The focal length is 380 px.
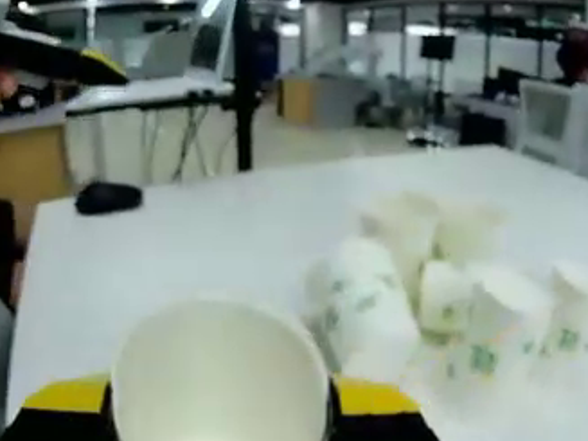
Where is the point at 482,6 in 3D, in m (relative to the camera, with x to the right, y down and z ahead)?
(2.858, -2.932, 4.358)

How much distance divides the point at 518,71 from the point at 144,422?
5.692m

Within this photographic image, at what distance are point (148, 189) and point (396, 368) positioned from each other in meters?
0.468

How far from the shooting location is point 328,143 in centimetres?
438.0

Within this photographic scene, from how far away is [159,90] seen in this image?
595mm

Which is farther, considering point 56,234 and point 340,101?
point 340,101

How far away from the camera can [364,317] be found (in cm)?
22.5

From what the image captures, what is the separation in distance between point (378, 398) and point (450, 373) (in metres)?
0.156

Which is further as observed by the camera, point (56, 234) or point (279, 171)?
point (279, 171)

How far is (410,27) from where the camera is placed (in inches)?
194.06

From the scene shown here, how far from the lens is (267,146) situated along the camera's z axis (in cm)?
413.9

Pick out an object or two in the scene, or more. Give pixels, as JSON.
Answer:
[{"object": "white paper cup", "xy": [216, 440]}]

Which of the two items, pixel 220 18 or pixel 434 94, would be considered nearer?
pixel 220 18

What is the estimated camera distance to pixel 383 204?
0.318 metres

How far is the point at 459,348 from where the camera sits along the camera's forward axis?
0.214 metres

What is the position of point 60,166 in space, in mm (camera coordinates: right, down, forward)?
(-1124, -265, 1596)

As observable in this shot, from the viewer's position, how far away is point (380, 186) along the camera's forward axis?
24.88 inches

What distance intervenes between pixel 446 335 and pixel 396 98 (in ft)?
17.183
